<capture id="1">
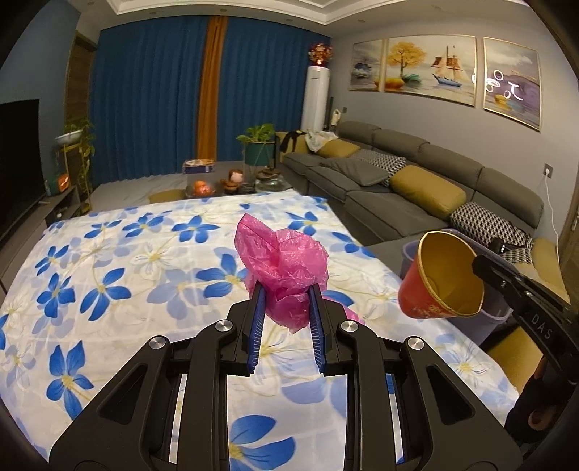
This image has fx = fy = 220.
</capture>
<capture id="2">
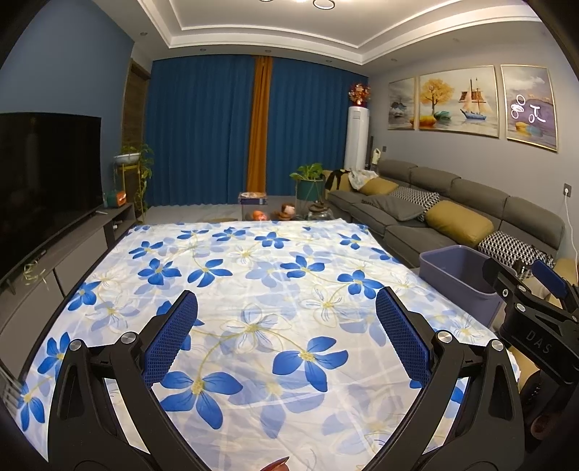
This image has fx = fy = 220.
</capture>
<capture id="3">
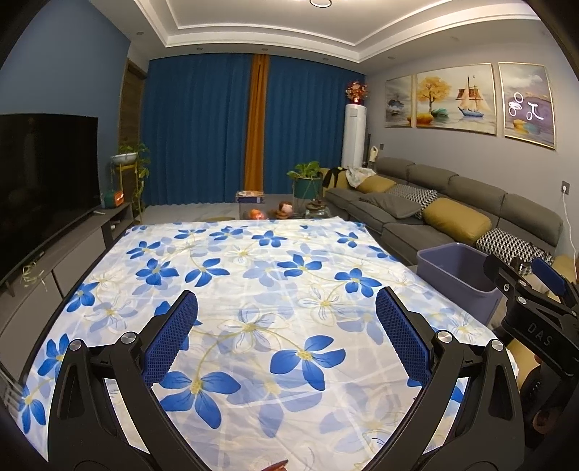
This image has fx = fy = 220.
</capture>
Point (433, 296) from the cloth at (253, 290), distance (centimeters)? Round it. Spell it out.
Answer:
Thirty-eight centimetres.
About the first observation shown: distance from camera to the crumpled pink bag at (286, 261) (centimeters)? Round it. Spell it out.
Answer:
Eleven centimetres.
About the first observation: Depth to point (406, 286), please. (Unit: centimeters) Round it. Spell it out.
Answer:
Eighteen centimetres.
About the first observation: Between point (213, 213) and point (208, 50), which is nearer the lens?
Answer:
Point (213, 213).
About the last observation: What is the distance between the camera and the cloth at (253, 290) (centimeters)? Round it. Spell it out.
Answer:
Forty centimetres.
